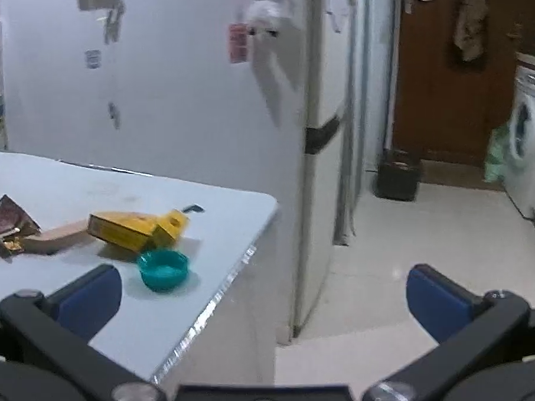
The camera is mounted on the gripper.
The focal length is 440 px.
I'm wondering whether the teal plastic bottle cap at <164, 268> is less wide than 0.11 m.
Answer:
yes
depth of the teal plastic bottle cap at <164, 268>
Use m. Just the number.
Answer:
0.4
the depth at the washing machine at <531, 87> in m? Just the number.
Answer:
2.2
